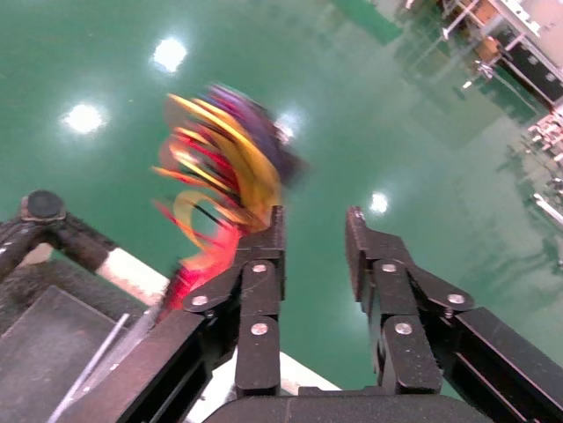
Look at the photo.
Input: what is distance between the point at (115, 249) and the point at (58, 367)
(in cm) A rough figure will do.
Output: 11
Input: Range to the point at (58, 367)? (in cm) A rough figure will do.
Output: 33
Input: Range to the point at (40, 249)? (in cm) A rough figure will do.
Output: 34
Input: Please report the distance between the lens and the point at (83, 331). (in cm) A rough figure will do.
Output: 35
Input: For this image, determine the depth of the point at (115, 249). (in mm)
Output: 334
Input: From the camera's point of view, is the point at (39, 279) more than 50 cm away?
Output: no
